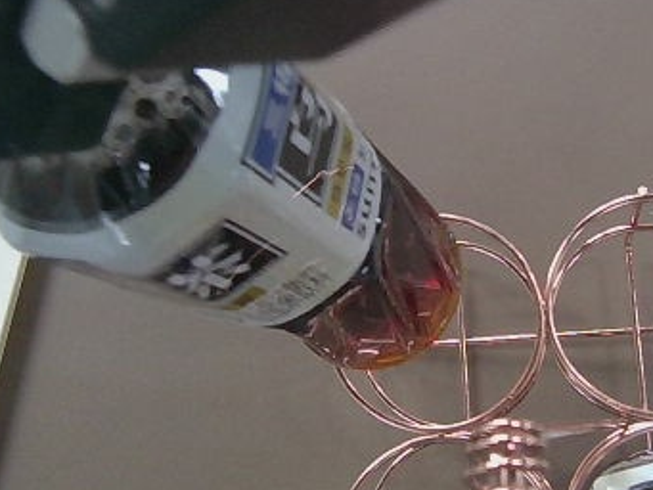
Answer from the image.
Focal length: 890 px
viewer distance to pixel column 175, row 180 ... 19.9 centimetres
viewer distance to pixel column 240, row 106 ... 19.9 centimetres
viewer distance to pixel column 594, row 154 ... 46.6 centimetres
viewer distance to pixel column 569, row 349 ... 44.8 centimetres
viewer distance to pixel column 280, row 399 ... 46.7 centimetres
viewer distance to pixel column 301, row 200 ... 22.4 centimetres
